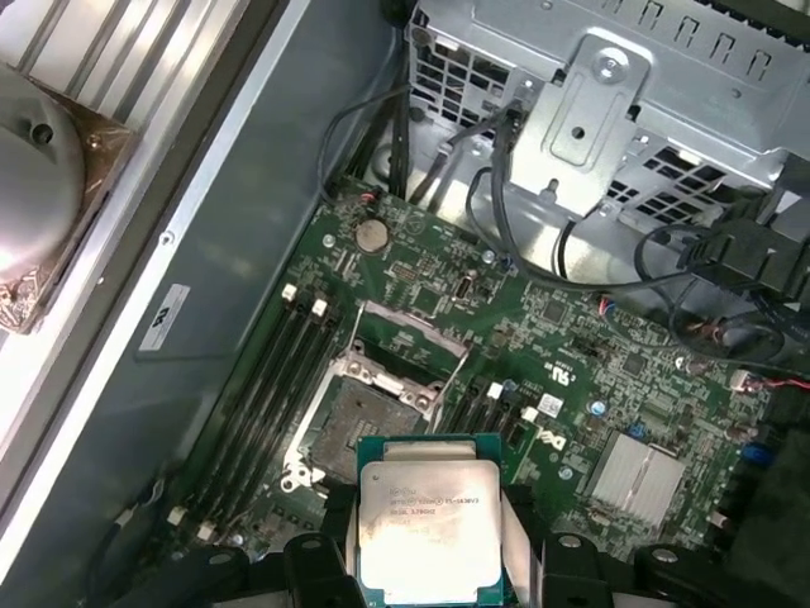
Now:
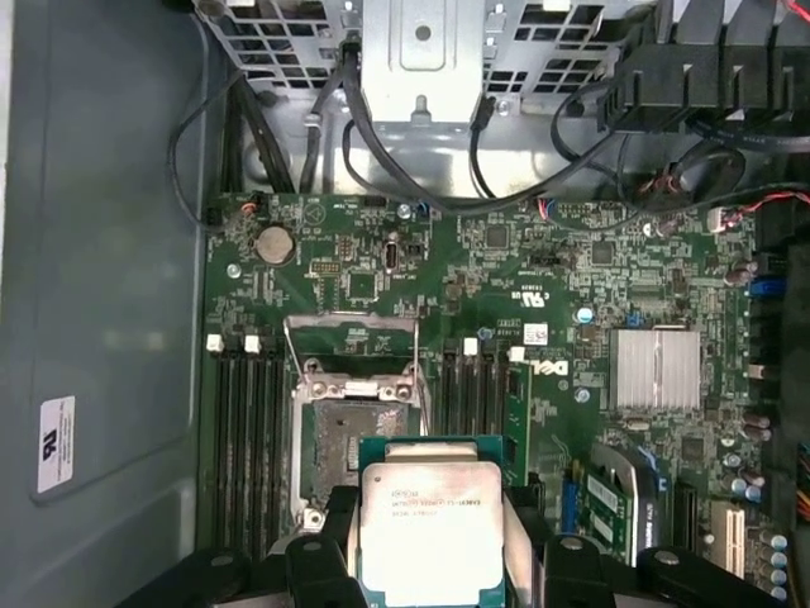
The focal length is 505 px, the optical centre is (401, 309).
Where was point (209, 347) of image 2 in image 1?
[283, 294]
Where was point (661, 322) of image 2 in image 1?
[657, 442]
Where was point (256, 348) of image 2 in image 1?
[320, 312]
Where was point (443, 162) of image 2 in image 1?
[534, 229]
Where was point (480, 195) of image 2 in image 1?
[553, 271]
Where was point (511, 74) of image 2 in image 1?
[625, 187]
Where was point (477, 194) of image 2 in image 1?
[551, 269]
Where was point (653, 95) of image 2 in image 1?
[735, 261]
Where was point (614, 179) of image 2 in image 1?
[670, 308]
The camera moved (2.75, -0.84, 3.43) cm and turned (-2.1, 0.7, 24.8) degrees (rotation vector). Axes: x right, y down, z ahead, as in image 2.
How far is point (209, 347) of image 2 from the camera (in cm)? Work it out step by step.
In image 1: (283, 294)
Lens distortion: small
With the camera's turn undone = (283, 294) rotated by (2.1, -0.7, -24.8) degrees = (277, 328)
Shift in x = 277 - 209 = 68 px
Pixels from centre = 277 - 401 = -124 px
Depth = (focal length · move right - pixels from centre · move ahead) / shift = (505 · 2.75 - (-124) · 3.43) / 68 = (1388.75 - (-425.32)) / 68 = 1814.07 / 68 = 26.7 cm
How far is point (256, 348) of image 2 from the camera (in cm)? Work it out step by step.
In image 1: (320, 312)
Lens distortion: small
With the camera's turn undone = (320, 312) rotated by (2.1, -0.7, -24.8) degrees = (319, 329)
Shift in x = 319 - 256 = 63 px
Pixels from centre = 319 - 401 = -82 px
Depth = (focal length · move right - pixels from centre · move ahead) / shift = (505 · 2.75 - (-82) · 3.43) / 63 = (1388.75 - (-281.26)) / 63 = 1670.01 / 63 = 26.5 cm
